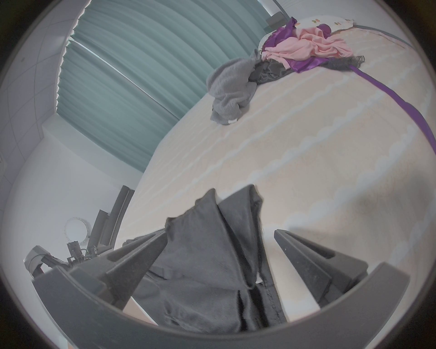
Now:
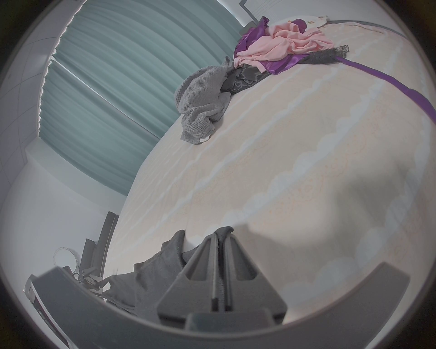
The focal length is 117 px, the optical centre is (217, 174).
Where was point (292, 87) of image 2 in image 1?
[309, 87]
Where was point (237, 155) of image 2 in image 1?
[261, 135]
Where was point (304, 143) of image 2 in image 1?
[309, 130]
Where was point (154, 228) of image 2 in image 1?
[183, 190]
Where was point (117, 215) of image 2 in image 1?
[131, 189]
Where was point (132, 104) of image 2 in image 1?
[154, 83]
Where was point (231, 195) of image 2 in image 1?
[255, 161]
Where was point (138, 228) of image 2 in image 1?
[163, 193]
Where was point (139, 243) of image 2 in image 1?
[165, 204]
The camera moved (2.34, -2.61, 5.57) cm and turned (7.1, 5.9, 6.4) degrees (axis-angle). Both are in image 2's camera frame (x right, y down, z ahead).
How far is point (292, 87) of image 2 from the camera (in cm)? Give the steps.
Same point in image 1: (309, 87)
Lens distortion: too large to triangulate
Depth by eye ≈ 14.3 cm
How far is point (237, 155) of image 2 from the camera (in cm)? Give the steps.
Same point in image 1: (261, 135)
Lens distortion: small
Corrected for the turn = (261, 135) rotated by (-7.1, -5.9, -6.4) degrees = (243, 148)
Disparity in y = 148 − 155 = -7 px, too small to triangulate
Depth by eye ≈ 15.3 cm
